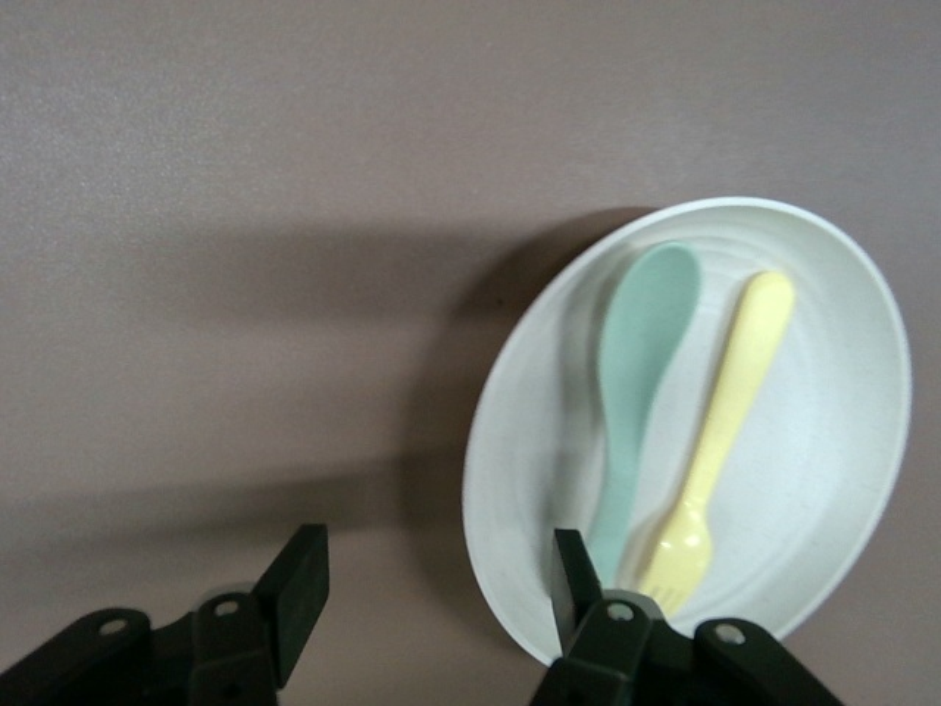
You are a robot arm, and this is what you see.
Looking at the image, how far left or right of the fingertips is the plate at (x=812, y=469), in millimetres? right 168mm
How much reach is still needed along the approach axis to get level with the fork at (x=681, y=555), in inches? 3in
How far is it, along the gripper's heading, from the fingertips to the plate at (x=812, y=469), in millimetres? 100mm
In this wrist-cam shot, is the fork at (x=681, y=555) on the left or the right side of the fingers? right
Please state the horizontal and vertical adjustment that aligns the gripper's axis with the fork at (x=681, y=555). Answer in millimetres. right 98mm, down 28mm
